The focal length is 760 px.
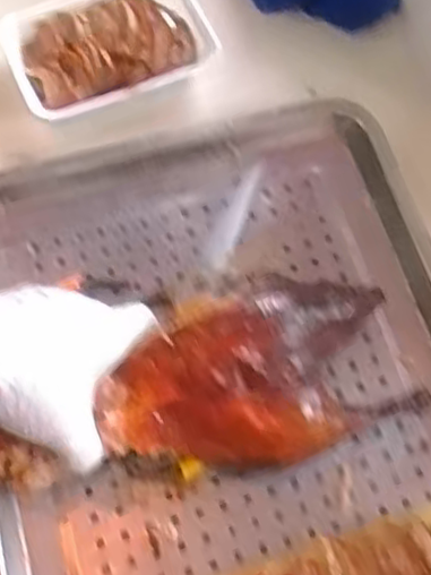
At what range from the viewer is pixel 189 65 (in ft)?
2.085

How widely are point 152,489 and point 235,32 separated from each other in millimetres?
414

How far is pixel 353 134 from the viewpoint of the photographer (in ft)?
1.864

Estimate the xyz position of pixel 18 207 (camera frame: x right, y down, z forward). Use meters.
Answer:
(-0.145, -0.059, 0.561)

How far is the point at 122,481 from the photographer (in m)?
0.488

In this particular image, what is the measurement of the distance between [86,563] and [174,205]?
25.3 centimetres

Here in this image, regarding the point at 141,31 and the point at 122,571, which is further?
the point at 141,31

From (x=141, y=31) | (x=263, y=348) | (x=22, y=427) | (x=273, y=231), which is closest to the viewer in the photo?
(x=22, y=427)

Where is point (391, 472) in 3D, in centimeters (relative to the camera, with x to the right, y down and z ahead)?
(11.4, 12.0, 49.6)

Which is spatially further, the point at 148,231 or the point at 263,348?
the point at 148,231

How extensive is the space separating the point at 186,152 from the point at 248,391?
212 millimetres

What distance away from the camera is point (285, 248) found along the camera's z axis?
0.552 meters

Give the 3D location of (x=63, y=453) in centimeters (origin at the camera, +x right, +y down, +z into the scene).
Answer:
(-8.4, 9.1, 42.3)

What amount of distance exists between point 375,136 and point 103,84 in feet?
0.737

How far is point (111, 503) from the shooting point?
1.590ft

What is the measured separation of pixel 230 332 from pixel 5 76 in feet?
1.090

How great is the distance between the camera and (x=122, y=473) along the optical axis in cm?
48.8

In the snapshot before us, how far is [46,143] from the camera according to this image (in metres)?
0.628

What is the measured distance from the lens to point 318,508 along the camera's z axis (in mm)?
486

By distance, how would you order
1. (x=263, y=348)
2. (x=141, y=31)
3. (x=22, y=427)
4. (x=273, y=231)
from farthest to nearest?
(x=141, y=31)
(x=273, y=231)
(x=263, y=348)
(x=22, y=427)

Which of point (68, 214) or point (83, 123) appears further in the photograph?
point (83, 123)

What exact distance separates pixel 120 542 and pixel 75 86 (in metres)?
0.352

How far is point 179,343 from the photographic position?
17.68 inches
